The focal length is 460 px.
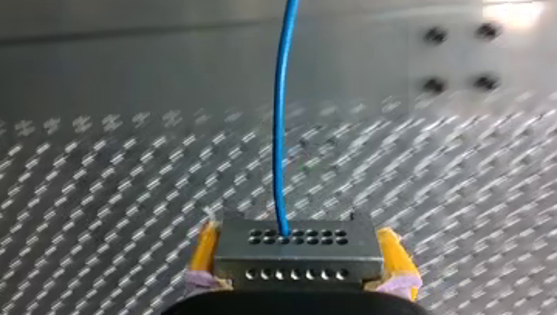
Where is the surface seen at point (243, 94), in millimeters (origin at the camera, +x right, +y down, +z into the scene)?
(-22, -39, 294)

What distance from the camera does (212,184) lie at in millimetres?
318

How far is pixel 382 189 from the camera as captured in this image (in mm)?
309

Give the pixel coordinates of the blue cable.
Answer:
(282, 113)

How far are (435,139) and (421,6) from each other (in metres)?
0.08

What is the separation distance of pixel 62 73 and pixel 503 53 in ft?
0.88

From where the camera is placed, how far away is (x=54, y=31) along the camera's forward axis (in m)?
0.29

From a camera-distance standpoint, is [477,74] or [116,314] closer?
[477,74]

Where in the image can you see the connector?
[296,254]

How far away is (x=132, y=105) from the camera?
0.30 metres

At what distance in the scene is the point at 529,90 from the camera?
0.912ft

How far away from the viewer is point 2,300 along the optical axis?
36.9 centimetres

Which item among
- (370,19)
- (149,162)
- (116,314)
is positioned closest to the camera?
(370,19)

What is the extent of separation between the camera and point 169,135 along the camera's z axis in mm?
307

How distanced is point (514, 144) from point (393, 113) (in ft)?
0.26

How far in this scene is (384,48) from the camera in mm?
276

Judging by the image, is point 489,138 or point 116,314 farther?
point 116,314

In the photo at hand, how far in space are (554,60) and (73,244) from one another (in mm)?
342

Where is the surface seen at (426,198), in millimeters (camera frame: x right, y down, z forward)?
(99, 27, 309)
